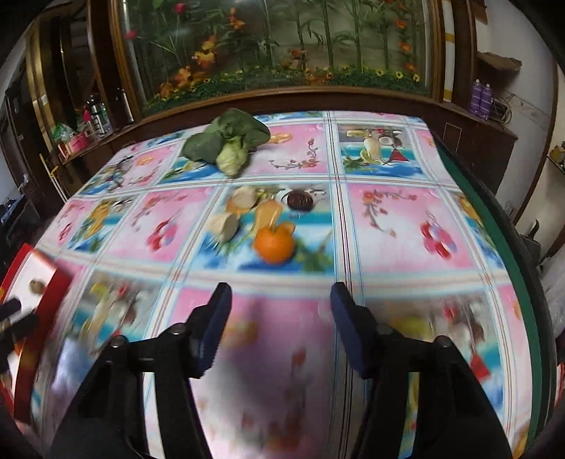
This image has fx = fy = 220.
is the small orange at x=273, y=244 more than 7 centimetres across
Return JSON. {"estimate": false}
the spot where the small orange at x=273, y=244 is: what camera-relative move (left/right, up/down, forward/back) gets the dark round fruit at x=299, y=200 there? (Unit: centimeters) Use signs: + is left and down and forward. Return JSON. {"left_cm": 2.3, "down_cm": 4.0, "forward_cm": -5.1}
